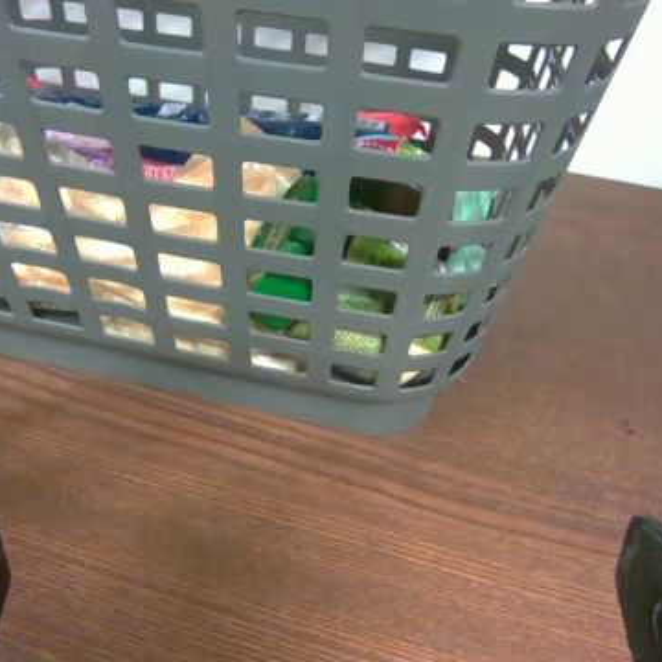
The end-effector-frame vertical offset from the gripper line to the basket located at column 399, row 109 comes out to 2.3 inches up.
The approach depth from the fingertips to the basket located at column 399, row 109 is about 4.4 inches.
From the hand's current position, the basket located at column 399, row 109 is to the right.
